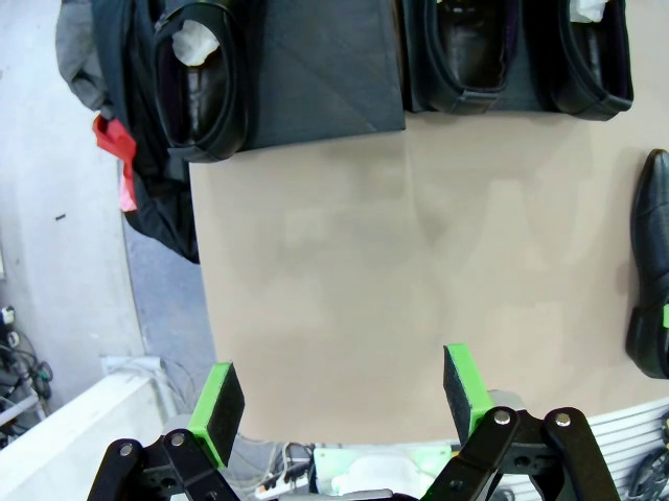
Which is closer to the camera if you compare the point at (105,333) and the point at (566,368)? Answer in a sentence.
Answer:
The nearer one is the point at (566,368).
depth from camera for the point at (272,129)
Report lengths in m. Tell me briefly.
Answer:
Around 0.343 metres.
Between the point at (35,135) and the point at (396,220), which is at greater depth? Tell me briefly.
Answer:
The point at (35,135).
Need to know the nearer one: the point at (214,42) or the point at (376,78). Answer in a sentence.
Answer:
It looks like the point at (214,42) is nearer.
